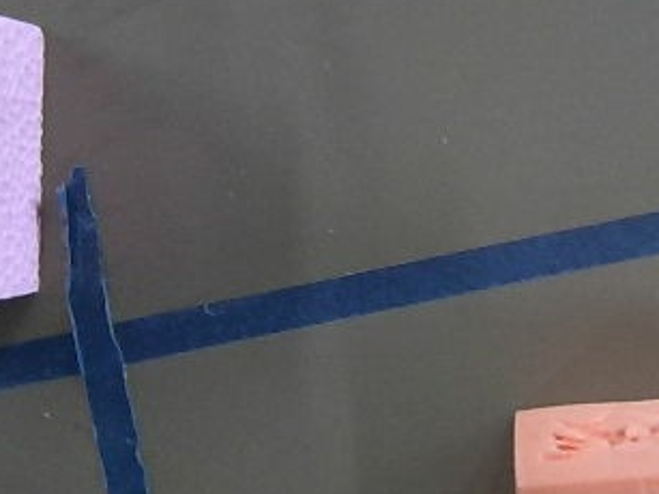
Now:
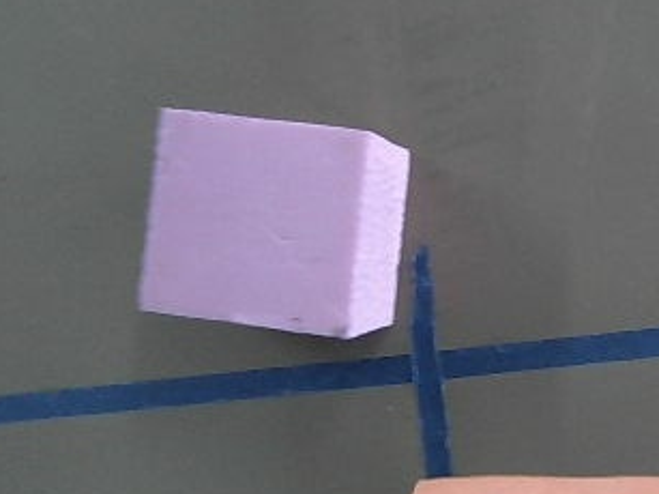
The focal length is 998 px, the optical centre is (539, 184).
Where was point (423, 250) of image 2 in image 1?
[78, 175]
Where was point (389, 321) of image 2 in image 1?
[29, 286]
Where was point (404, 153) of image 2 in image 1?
[31, 30]
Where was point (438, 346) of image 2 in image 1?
[114, 317]
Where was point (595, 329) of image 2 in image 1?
[347, 268]
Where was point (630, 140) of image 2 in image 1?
out of view
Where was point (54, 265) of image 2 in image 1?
out of view
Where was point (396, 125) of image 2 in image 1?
out of view
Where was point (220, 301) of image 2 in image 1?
out of view
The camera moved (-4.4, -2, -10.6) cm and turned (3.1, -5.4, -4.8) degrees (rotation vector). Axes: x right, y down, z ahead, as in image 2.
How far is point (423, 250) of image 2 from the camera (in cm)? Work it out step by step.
Match in image 1: (78, 175)
Lens distortion: small
With the camera's turn undone = (78, 175) rotated by (-3.1, 5.4, 4.8) degrees = (188, 195)
Disparity in x = 188 − 423 = -235 px
Pixels from centre = 188 − 539 = -351 px
Depth = (focal length × move right − pixels from centre × move ahead) ÷ disparity = (998 × (-4.4) − (-351) × (-10.6)) ÷ (-235) = (-4391.2 − 3720.6) ÷ (-235) = -8111.8 ÷ (-235) = 34.5 cm
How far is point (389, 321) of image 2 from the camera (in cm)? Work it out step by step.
Match in image 1: (29, 286)
Lens distortion: small
With the camera's turn undone = (29, 286) rotated by (-3.1, 5.4, 4.8) degrees = (131, 298)
Disparity in x = 131 − 389 = -258 px
Pixels from centre = 131 − 539 = -408 px
Depth = (focal length × move right − pixels from centre × move ahead) ÷ disparity = (998 × (-4.4) − (-408) × (-10.6)) ÷ (-258) = (-4391.2 − 4324.8) ÷ (-258) = -8716 ÷ (-258) = 33.8 cm
